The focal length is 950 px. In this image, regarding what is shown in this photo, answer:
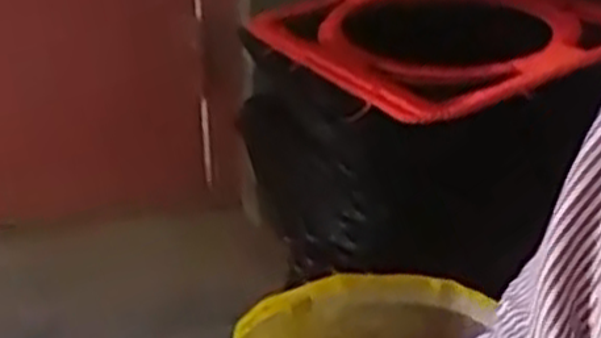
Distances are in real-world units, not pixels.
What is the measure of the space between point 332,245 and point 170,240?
15.52 inches

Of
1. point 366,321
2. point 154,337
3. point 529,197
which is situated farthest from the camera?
point 154,337

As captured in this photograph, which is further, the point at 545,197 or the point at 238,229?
the point at 238,229

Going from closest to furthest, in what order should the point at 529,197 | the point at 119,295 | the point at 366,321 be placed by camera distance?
1. the point at 366,321
2. the point at 529,197
3. the point at 119,295

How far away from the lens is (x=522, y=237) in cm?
96.4

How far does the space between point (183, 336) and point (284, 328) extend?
1.046 feet

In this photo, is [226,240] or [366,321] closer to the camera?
[366,321]

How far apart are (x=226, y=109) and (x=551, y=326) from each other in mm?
959

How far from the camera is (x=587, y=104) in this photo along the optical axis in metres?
0.931

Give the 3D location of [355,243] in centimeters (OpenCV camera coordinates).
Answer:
(5.3, 7.1, 90.3)

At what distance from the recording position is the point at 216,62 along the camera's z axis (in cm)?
125.9

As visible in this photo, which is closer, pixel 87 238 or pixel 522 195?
pixel 522 195

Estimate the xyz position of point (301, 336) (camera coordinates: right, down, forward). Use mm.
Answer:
(1, 146, 829)

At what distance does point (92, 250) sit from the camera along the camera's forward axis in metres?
1.200

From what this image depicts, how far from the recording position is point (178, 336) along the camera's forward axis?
111.3cm

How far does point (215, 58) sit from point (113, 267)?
30.7cm

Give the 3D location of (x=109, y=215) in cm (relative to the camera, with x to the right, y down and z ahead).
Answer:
(-24.7, 5.9, 122.1)

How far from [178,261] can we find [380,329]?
513mm

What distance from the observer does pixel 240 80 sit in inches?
51.82

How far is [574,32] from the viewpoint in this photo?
970 millimetres

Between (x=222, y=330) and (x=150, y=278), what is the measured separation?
20.5 centimetres

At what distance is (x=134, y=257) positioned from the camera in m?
1.258

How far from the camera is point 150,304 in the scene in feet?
4.256
